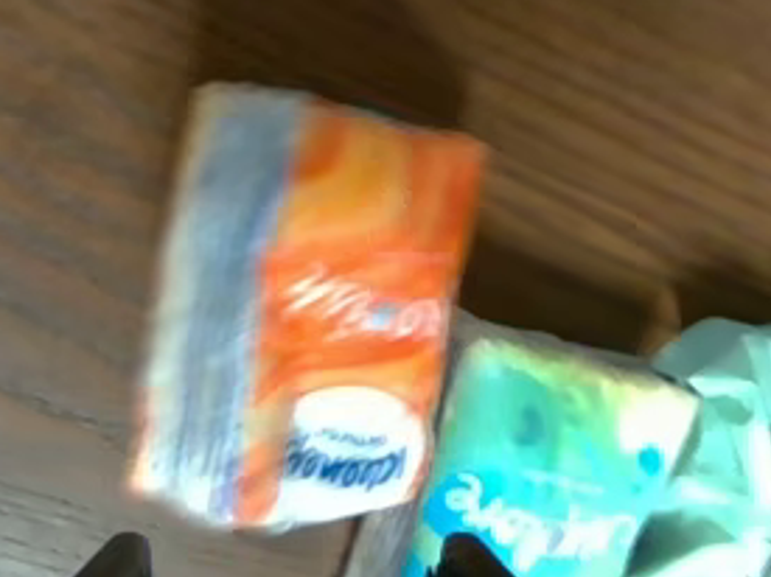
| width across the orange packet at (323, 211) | 5.2 centimeters |
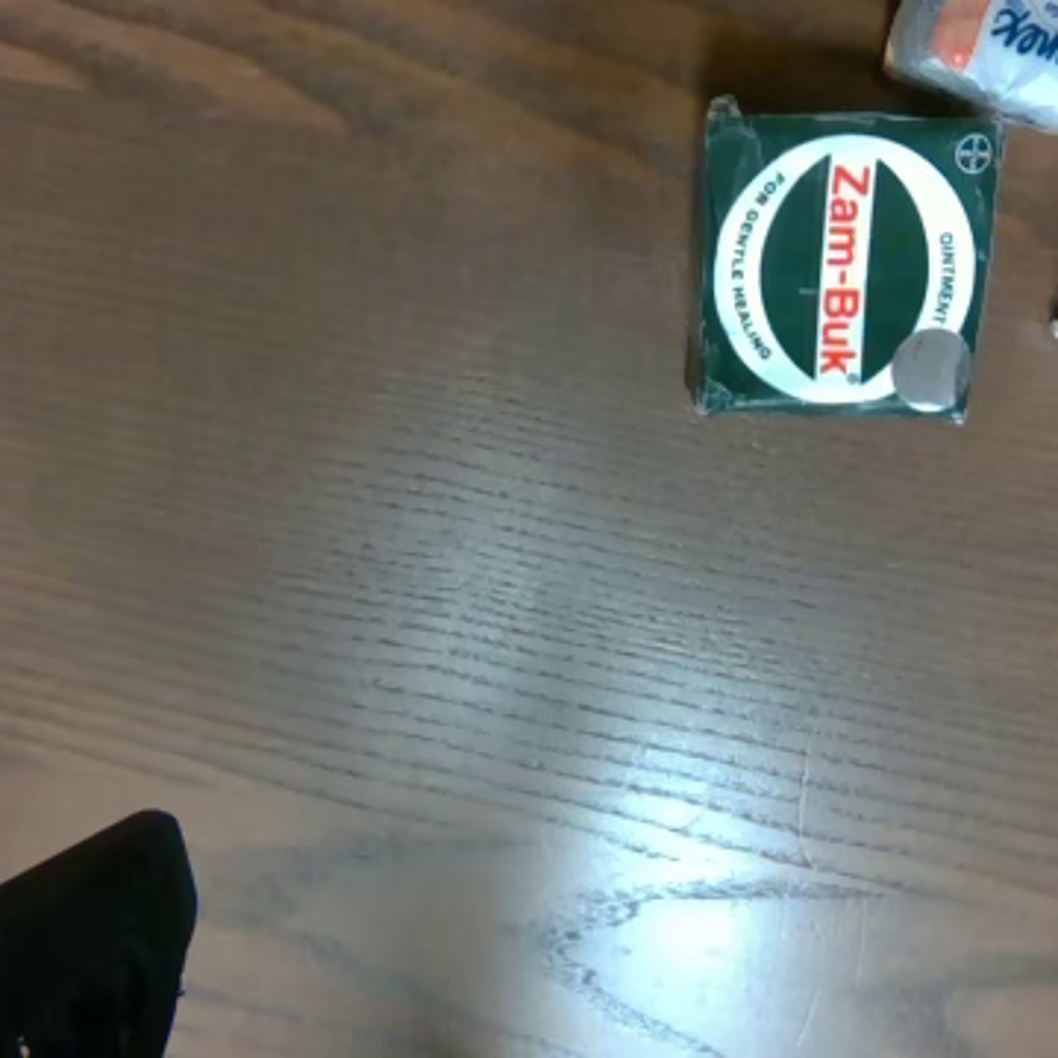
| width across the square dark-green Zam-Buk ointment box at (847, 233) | 5.9 centimeters |
